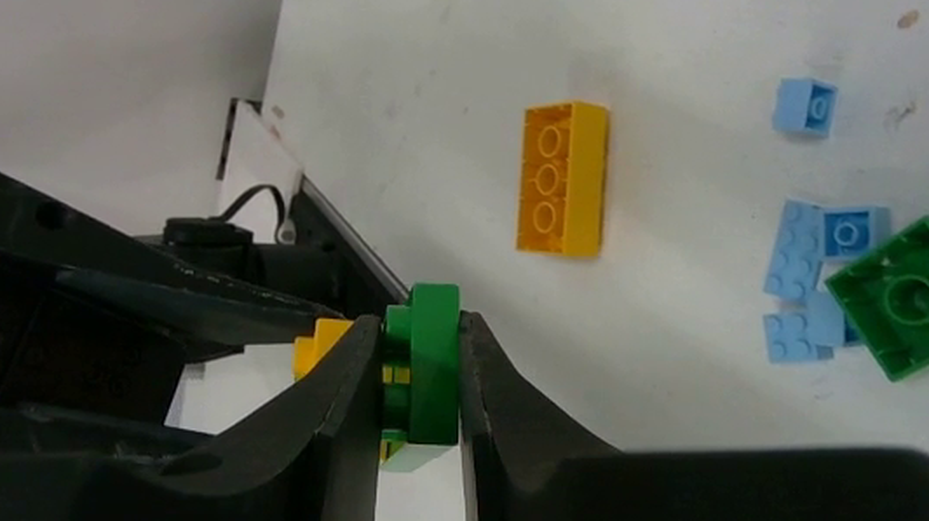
Question: Which edge of the image, right or left, should be trimmed inward to remove the green brick at x=915, y=297 while keeping the yellow brick at x=563, y=178?
Answer: Right

Question: Pushing the green brick at x=915, y=297 over toward the yellow brick at x=563, y=178: left or right, camera view?
Answer: Left

Question: If the green brick at x=915, y=297 and the yellow brick at x=563, y=178 swapped places, would the green brick at x=915, y=297 look smaller to the camera afterward?
Answer: Yes

